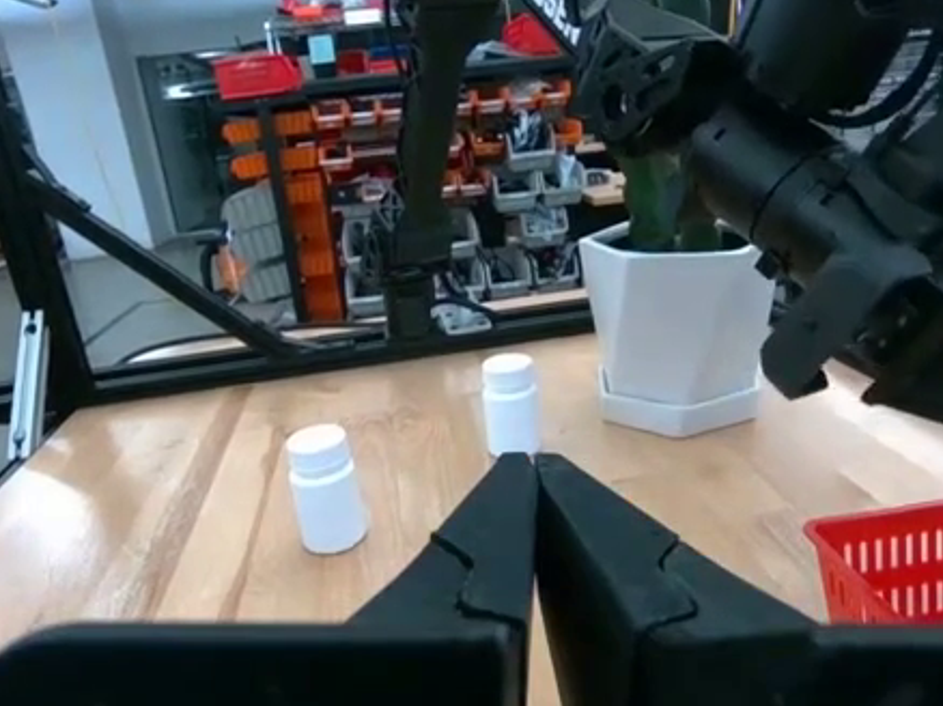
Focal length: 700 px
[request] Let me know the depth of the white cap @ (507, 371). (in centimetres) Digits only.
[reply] 49.5
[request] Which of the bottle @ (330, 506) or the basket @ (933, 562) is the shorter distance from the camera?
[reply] basket
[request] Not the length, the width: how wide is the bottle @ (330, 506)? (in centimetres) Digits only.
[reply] 3.8
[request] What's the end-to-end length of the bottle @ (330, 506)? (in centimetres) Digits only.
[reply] 7.9
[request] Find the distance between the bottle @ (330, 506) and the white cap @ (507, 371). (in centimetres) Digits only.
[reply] 15.7
